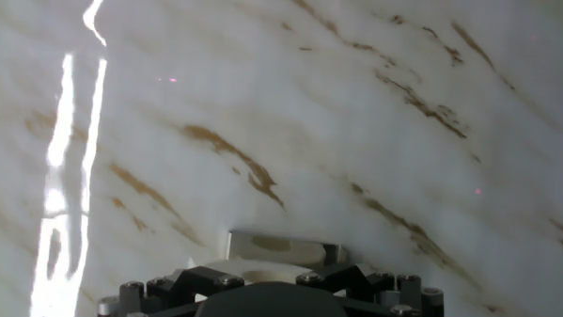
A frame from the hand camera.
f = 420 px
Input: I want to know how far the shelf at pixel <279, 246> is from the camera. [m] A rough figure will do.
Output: ~0.36m
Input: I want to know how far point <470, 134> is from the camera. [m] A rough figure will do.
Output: ~0.34m
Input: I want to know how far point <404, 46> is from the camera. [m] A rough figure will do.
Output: ~0.34m
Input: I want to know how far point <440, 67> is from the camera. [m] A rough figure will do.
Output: ~0.34m
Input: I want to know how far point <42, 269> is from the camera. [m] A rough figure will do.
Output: ~0.38m
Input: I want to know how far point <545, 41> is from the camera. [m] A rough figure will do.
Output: ~0.33m
